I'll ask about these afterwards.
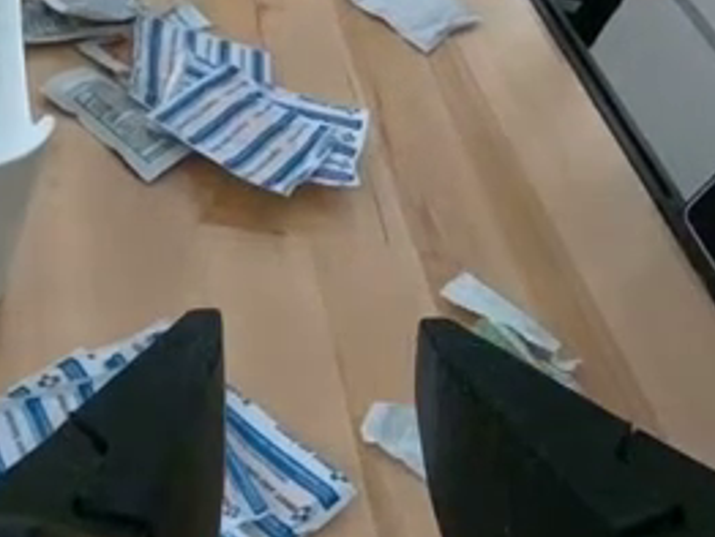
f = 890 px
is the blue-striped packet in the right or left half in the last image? Left
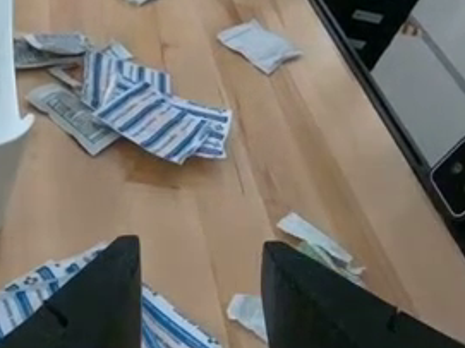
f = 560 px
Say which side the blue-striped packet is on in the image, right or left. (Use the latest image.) Left
